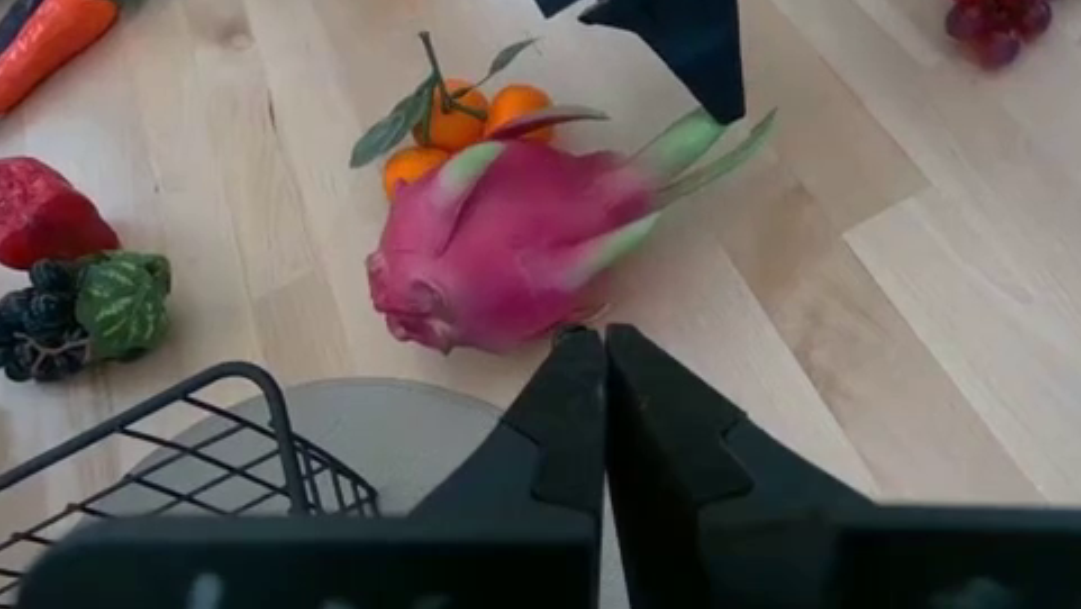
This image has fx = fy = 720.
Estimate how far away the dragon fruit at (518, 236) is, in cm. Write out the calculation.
Physical size ≈ 16.2 cm
Edge pixels: (384, 318), (711, 120)
Apparent size = √((711 - 384)² + (318 - 120)²) = 382 px
Depth = focal length · physical size / apparent size = 720 · 16.2 / 382 = 30.5 cm
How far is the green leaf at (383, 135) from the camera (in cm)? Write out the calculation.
Physical size ≈ 5.7 cm
Edge pixels: (350, 166), (430, 93)
Apparent size = √((430 - 350)² + (166 - 93)²) = 108 px
Depth = focal length · physical size / apparent size = 720 · 5.7 / 108 = 38.0 cm
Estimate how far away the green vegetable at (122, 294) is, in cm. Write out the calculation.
Physical size ≈ 5.5 cm
Edge pixels: (122, 252), (122, 358)
Apparent size = 358 - 252 = 106 px
Depth = focal length · physical size / apparent size = 720 · 5.5 / 106 = 37.4 cm
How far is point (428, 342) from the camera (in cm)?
31.1
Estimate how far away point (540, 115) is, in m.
0.352
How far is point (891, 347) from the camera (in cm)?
30.3
